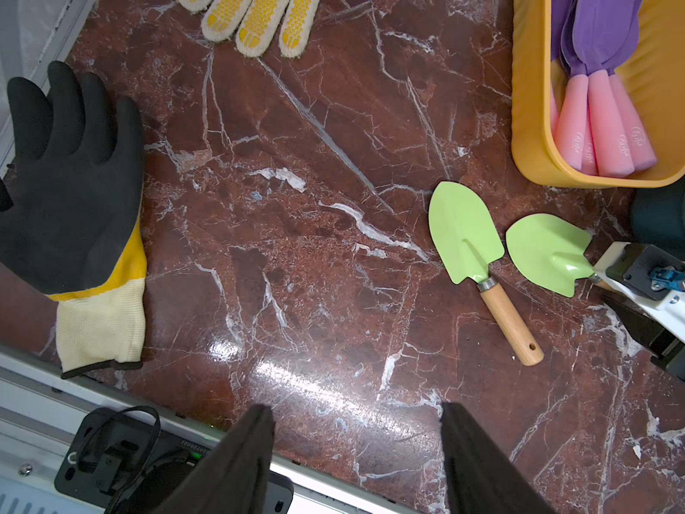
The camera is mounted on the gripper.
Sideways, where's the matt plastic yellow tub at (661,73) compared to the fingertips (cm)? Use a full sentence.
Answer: Taken left-right from the claw, the matt plastic yellow tub at (661,73) is located 32.0 cm to the right.
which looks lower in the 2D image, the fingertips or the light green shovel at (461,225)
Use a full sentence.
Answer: The fingertips are lower in the 2D image.
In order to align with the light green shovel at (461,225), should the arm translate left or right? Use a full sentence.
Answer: With respect to the fingers, the light green shovel at (461,225) is located on the right.
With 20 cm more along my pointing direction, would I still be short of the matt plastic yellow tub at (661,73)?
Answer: yes
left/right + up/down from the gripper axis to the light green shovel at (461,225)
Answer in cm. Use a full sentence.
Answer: To center the light green shovel at (461,225) on the tool axis, the gripper moves 11.3 cm to the right and 2.4 cm down.
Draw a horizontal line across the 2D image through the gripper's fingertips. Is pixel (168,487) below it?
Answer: Yes.
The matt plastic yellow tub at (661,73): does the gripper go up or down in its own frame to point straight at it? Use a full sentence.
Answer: For pointing at the matt plastic yellow tub at (661,73), the required vertical shift in the gripper frame is up.
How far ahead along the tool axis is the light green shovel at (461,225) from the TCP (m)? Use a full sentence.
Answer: Counting only the direction the gripper points, the light green shovel at (461,225) is ahead of the jaw tips by 0.225 m.
